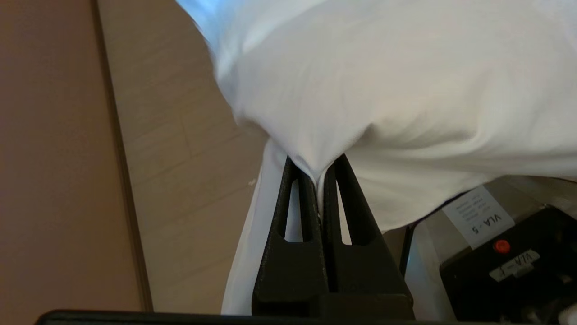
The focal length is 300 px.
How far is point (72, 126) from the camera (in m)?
1.002
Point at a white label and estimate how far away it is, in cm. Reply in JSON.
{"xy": [479, 218], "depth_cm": 63.9}
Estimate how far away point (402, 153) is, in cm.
12.9
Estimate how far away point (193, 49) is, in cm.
131.7
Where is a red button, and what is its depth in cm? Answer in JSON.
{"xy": [501, 246], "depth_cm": 60.7}
